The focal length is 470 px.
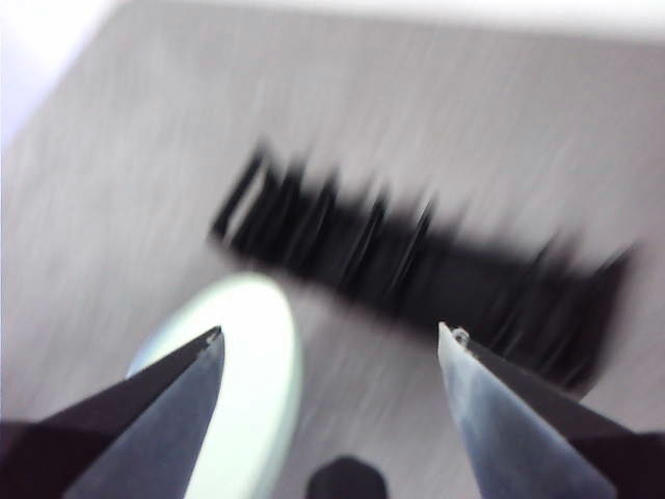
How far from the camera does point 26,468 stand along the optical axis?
5.5 cm

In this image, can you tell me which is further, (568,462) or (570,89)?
(570,89)

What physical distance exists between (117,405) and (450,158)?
1.738ft

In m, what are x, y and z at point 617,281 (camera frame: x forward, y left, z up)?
(0.384, -0.226, -0.027)

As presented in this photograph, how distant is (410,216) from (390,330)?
0.442ft

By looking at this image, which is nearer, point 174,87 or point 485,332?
point 485,332

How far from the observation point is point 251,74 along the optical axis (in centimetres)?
71.8

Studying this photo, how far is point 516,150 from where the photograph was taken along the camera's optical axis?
547 mm

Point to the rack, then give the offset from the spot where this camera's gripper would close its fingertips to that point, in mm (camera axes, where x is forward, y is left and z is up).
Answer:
[416,261], offset (377, -82, 11)

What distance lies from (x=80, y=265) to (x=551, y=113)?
63.7 centimetres

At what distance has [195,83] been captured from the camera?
74.3 centimetres

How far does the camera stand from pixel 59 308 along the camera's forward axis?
623 mm

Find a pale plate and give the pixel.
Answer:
[250, 375]

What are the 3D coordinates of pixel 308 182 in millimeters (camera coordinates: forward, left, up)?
(587, 41, 82)

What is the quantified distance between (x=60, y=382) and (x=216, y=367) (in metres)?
0.569

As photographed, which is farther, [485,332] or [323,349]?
[323,349]

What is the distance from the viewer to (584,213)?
19.45 inches

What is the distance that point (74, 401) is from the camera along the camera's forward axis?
1.829 ft

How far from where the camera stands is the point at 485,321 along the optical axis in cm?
46.5
